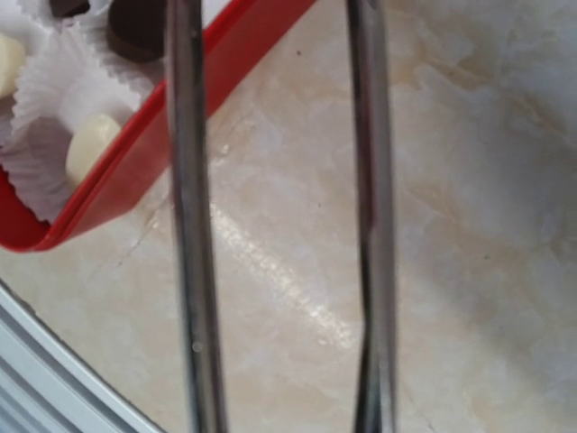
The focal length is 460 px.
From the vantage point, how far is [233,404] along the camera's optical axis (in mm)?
210

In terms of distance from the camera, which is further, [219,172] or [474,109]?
[219,172]

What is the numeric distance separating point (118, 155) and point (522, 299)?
165 millimetres

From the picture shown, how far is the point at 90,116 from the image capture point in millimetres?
183

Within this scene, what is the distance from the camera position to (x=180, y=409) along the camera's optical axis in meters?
0.22

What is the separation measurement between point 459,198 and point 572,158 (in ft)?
0.16

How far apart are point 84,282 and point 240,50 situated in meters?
0.13

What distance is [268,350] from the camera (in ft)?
0.66

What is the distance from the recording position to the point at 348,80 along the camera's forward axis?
16.9cm

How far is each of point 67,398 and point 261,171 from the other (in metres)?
0.17

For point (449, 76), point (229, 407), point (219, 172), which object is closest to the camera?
point (449, 76)

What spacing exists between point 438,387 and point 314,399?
0.06 meters

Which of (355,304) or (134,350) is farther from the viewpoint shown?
(134,350)

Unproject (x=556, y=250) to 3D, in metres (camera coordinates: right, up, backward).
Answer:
(0.111, -0.014, -0.171)

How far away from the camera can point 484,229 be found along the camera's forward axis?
174 millimetres

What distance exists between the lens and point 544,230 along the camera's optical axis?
0.558 ft

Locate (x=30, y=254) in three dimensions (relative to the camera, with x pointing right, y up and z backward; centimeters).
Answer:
(-12.5, -1.9, -20.9)

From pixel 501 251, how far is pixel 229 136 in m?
0.12

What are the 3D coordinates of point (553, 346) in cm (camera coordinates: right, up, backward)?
(11.8, -5.7, -18.0)

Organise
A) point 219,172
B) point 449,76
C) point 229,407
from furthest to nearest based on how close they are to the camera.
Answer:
point 229,407, point 219,172, point 449,76

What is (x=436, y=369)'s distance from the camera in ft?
0.63

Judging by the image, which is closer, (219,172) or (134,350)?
(219,172)

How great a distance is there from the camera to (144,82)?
0.534ft
